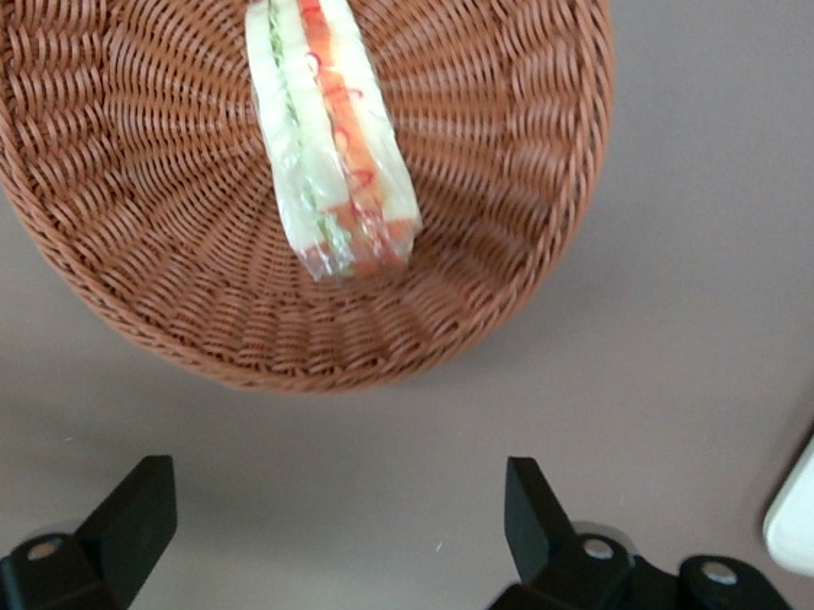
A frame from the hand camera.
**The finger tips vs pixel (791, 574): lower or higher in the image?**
Higher

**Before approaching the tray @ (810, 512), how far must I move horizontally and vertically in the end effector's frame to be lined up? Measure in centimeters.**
29.8 centimeters to the right / 13.3 centimeters down

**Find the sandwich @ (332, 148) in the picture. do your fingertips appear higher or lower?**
Lower

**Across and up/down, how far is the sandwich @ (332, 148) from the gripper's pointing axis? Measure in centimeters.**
0.8 centimeters to the left / 9.4 centimeters up

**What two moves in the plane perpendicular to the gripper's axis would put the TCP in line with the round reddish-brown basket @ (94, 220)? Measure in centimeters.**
14.3 centimeters to the left / 6.3 centimeters up

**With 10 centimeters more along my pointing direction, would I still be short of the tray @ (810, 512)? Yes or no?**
Yes

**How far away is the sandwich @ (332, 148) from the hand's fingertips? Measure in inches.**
4.5 inches

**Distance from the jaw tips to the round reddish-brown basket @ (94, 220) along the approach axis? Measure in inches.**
5.9 inches

